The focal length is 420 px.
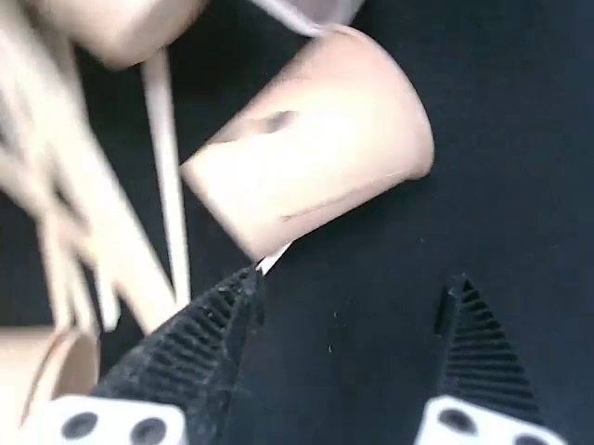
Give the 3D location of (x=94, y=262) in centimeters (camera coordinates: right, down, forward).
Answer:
(-9.9, 1.9, 19.7)

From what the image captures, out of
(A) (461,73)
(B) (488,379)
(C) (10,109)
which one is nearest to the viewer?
(B) (488,379)

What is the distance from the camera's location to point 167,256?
0.205 m

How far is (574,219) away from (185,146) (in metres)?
0.242

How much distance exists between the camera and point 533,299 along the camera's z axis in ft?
0.852

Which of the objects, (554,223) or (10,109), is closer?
(10,109)

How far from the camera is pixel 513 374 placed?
8.7 cm

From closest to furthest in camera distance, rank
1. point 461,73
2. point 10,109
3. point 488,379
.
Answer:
point 488,379 → point 10,109 → point 461,73

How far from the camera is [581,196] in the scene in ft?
0.889

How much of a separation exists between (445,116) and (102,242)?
198 mm

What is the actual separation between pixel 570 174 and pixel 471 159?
7.4 cm

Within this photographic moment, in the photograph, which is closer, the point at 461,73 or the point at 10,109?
the point at 10,109

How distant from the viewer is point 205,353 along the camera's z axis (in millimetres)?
96

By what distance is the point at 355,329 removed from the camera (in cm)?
22.9

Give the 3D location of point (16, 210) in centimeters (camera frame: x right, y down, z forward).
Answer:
(-13.1, -0.5, 19.0)

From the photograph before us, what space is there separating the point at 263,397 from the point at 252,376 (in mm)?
12

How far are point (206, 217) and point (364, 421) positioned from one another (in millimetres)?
138

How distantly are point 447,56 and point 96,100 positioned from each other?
19.4 centimetres

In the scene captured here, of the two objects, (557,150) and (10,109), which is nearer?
(10,109)

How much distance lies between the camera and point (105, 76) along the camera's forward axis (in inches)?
7.85

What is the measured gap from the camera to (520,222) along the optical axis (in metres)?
0.258

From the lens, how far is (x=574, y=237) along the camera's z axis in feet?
0.881

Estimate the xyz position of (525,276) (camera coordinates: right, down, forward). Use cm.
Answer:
(13.5, 3.3, 25.9)
